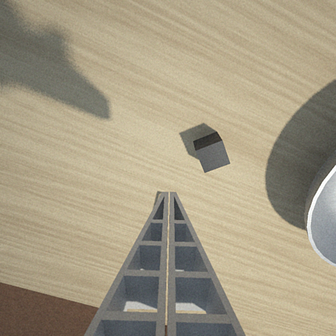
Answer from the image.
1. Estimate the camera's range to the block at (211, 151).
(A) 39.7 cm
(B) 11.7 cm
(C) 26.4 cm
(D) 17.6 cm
D
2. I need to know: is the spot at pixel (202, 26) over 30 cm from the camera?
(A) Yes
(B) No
B
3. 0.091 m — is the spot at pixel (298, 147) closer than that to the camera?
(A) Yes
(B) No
B
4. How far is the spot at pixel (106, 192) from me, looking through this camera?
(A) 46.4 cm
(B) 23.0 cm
B
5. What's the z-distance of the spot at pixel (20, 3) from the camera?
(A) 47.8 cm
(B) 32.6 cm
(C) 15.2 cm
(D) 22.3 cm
C
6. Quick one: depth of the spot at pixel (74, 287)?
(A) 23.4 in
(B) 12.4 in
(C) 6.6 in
B
